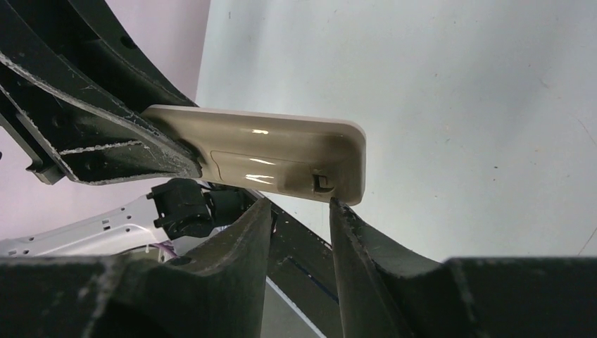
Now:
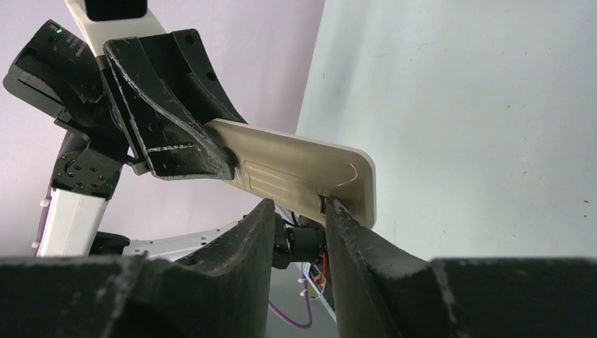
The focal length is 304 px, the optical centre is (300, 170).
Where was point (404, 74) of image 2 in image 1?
[328, 27]
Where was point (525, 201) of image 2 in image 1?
[447, 166]
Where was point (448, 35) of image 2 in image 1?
out of view
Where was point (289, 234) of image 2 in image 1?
[208, 199]
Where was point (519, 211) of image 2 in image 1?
[441, 175]
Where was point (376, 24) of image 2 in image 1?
out of view
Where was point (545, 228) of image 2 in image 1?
[462, 190]
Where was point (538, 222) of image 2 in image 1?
[457, 185]
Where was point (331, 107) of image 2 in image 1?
[241, 56]
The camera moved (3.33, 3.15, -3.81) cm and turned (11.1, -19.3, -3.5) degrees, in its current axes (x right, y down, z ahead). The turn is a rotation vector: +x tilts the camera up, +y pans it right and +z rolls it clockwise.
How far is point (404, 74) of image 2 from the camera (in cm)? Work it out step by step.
In image 1: (328, 27)
Lens distortion: small
Without the rotation = (328, 27) rotated by (-11.1, 19.3, 3.5) degrees = (440, 89)
Parallax in x = 440 − 404 = 36 px
Pixels from centre = 440 − 300 = 140 px
Depth = (focal length × move right − pixels from centre × move ahead) / parallax = (304 × 3.33 − 140 × (-3.81)) / 36 = (1012.32 − (-533.4)) / 36 = 1545.72 / 36 = 42.9 cm
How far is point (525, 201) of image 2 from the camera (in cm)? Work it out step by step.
In image 1: (447, 166)
Lens distortion: small
Without the rotation = (447, 166) rotated by (-11.1, 19.3, 3.5) degrees = (609, 249)
Parallax in x = 609 − 525 = 84 px
Pixels from centre = 609 − 300 = 309 px
Depth = (focal length × move right − pixels from centre × move ahead) / parallax = (304 × 3.33 − 309 × (-3.81)) / 84 = (1012.32 − (-1177.29)) / 84 = 2189.61 / 84 = 26.1 cm
